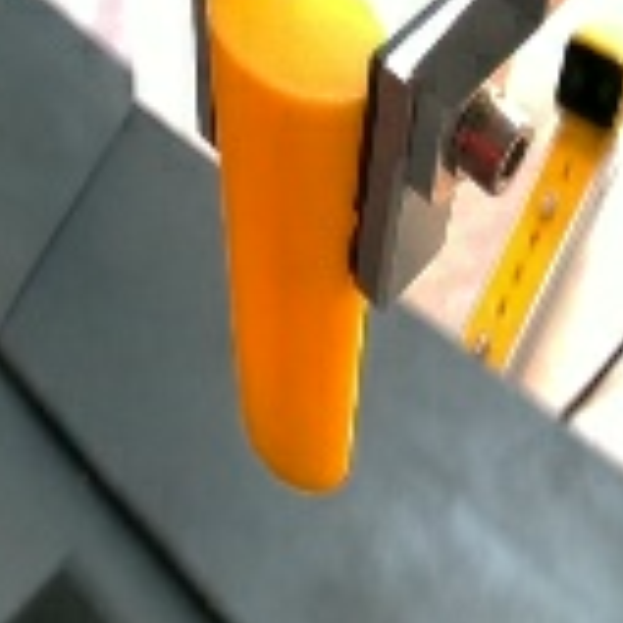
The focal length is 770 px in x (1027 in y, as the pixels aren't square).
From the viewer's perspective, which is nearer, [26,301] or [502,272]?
[26,301]

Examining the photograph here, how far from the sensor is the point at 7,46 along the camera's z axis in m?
0.49

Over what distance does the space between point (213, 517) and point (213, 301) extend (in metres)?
0.12

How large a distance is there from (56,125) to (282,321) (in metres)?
0.42

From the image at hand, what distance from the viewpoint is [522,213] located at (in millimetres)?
519

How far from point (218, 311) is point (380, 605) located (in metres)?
0.17

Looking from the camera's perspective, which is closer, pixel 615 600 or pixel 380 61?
pixel 380 61

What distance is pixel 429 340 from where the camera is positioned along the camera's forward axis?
1.513 feet

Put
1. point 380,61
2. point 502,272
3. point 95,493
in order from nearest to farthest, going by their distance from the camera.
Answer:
point 380,61 → point 95,493 → point 502,272

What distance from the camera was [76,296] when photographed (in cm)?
46.9

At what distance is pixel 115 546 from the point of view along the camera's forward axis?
0.36 metres

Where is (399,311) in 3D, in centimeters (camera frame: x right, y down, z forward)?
(5.3, 0.0, 47.6)

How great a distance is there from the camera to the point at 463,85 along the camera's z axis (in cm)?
10.7

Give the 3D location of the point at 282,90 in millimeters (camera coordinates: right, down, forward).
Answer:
(-4, -24, 114)

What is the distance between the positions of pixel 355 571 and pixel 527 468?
0.11 metres

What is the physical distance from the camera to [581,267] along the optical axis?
0.55m

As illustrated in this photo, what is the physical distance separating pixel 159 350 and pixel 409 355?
0.479 ft

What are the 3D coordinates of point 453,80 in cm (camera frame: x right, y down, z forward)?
(1.9, -2.4, 10.7)

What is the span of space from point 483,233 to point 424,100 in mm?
469

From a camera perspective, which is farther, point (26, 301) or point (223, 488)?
point (26, 301)

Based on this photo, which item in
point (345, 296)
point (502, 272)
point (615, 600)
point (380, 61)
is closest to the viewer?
point (380, 61)

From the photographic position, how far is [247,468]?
397mm

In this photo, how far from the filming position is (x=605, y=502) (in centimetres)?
39.8
